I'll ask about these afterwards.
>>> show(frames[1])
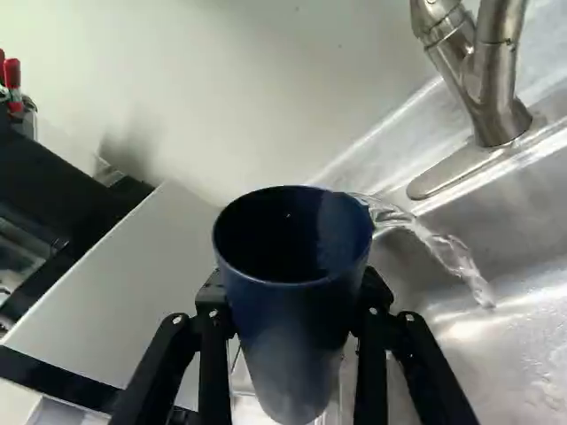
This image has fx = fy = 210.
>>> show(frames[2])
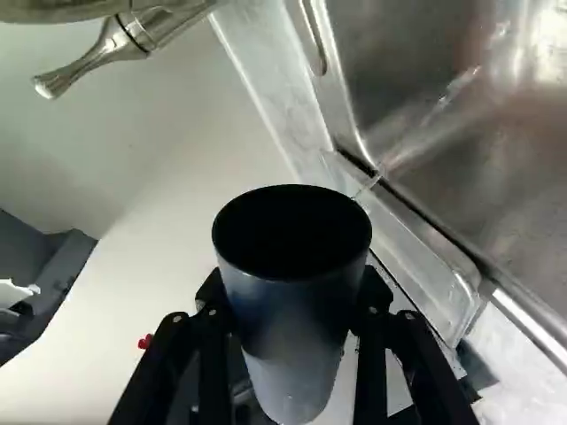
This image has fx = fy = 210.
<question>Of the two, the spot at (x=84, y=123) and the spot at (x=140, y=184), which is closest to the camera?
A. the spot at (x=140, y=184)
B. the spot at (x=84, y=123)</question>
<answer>B</answer>
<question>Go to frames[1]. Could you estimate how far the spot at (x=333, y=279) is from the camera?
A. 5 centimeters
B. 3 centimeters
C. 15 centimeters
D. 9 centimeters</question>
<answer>D</answer>
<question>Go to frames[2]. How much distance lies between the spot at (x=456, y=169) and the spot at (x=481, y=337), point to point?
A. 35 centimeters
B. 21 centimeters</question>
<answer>B</answer>
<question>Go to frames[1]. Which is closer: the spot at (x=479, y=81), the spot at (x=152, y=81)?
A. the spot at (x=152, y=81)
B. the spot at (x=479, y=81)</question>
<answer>B</answer>
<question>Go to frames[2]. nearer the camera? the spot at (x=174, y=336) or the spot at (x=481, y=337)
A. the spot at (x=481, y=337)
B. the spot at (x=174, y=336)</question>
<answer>B</answer>
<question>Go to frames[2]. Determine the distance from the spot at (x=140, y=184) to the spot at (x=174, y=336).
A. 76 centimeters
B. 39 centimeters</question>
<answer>B</answer>
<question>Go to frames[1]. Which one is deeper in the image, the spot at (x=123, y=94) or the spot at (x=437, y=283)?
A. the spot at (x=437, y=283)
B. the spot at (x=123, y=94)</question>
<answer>B</answer>
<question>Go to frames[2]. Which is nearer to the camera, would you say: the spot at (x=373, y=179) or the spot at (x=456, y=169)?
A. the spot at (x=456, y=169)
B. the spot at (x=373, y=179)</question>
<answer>A</answer>
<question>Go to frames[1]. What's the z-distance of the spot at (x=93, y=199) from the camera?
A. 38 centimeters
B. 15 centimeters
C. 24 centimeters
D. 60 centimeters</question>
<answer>A</answer>
